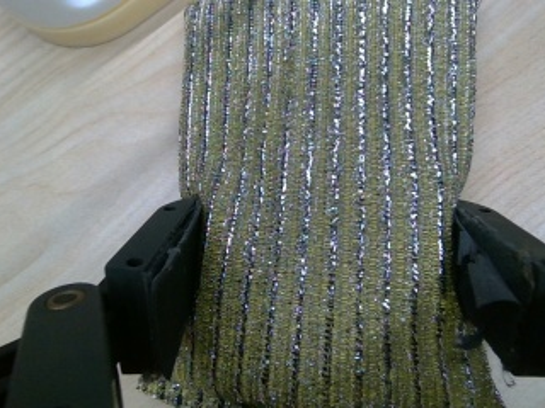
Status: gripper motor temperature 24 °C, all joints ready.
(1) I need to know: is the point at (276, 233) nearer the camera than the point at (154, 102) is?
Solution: Yes
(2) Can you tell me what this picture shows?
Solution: A gold or olive piece of fabric-like material with shiny silvery stripes sits between two black gripper fingers above a pale wood-grain surface, with part of a rounded pale object in the top left corner.
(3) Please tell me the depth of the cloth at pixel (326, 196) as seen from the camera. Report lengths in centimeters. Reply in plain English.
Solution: Its depth is about 8.9cm.
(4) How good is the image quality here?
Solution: It's a bit soft and grainy, but the main object is still easy to make out.
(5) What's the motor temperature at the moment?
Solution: The gripper motor is at 24 °C.
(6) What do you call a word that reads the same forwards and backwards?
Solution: It's called a palindrome, like "level".
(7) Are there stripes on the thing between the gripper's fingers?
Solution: Yes, there are.
